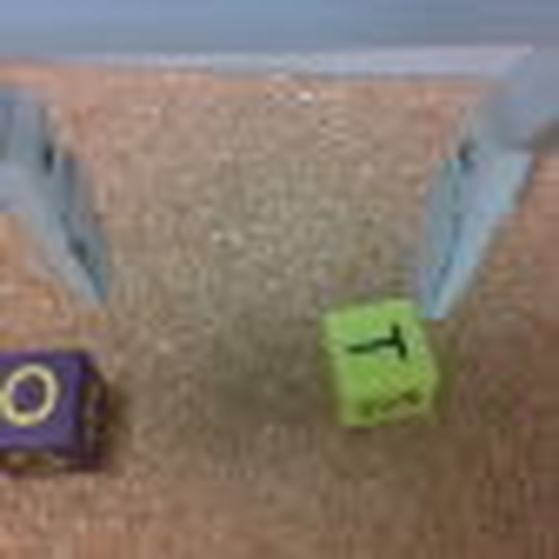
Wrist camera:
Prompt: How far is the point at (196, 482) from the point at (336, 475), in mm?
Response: 52

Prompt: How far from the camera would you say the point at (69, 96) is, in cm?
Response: 36.2

